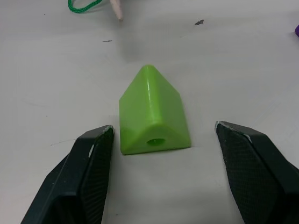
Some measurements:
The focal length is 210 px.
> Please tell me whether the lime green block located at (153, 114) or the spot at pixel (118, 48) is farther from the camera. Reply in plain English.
The farther one is the spot at pixel (118, 48).
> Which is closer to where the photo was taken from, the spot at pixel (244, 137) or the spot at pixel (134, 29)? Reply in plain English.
the spot at pixel (244, 137)
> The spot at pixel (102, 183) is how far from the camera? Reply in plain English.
Approximately 76 millimeters.
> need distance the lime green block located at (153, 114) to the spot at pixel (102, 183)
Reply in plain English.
That's roughly 32 millimeters.
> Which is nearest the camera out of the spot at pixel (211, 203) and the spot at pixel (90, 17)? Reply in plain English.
The spot at pixel (211, 203) is nearer the lens.
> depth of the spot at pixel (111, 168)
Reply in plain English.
Depth: 94 millimeters.
